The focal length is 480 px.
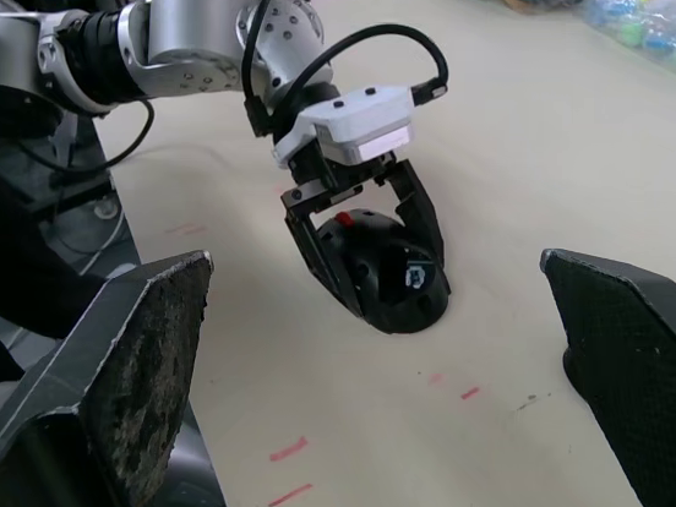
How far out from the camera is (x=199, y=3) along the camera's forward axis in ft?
0.929

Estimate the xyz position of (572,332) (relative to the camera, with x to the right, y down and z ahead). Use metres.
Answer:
(0.046, 0.015, 0.094)

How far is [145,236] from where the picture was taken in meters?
0.361

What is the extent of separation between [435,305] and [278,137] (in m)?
0.141

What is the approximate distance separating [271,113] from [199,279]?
0.217 meters

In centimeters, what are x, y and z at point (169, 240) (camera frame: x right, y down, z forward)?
(-12.8, -1.0, 35.7)

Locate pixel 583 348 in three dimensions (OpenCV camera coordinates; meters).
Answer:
(0.046, 0.018, 0.089)

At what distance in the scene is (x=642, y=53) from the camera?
22.22 inches

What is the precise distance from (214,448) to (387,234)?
0.509 feet

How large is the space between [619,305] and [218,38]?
0.909 feet

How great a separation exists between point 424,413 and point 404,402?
0.44 inches

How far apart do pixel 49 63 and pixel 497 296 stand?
1.073ft

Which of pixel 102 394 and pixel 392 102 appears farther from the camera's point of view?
pixel 392 102

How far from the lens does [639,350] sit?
0.072 m

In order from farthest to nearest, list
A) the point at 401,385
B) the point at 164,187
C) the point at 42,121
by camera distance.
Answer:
the point at 164,187, the point at 42,121, the point at 401,385

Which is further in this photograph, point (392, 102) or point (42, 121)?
point (42, 121)

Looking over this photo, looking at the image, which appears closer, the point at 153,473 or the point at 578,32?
the point at 153,473

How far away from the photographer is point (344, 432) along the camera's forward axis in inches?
9.37

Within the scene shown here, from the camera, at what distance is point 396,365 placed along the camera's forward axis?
10.44 inches

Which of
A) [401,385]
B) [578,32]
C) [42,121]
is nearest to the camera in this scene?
[401,385]

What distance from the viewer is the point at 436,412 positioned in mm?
244

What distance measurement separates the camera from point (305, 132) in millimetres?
262

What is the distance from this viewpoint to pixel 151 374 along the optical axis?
0.230 feet
